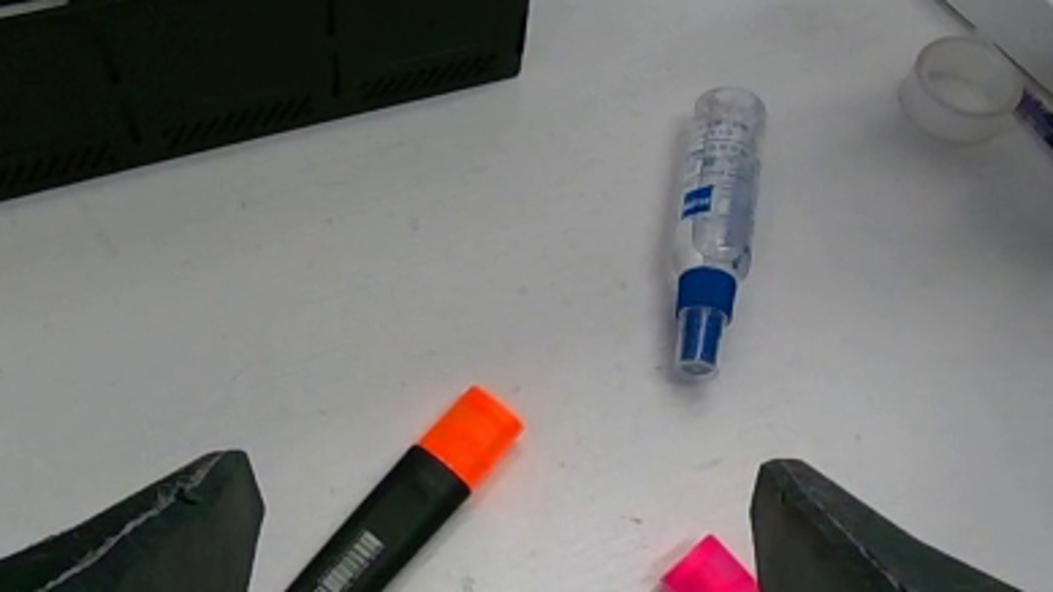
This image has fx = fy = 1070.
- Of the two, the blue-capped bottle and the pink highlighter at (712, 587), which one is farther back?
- the blue-capped bottle
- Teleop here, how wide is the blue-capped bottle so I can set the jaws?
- 2.9 cm
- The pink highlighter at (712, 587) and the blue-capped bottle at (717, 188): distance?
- 15.9 cm
